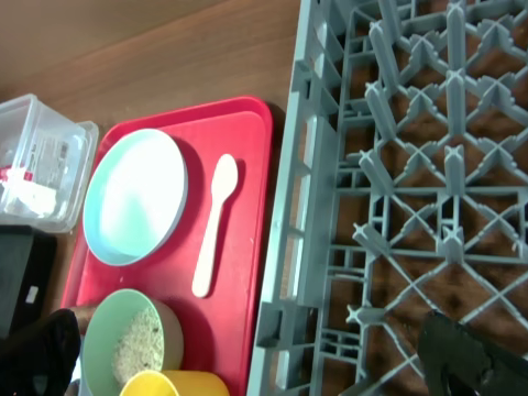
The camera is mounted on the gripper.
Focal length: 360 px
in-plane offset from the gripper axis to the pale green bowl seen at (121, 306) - 14.5 centimeters left / 20.8 centimeters down
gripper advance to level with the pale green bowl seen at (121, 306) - 24.1 centimeters
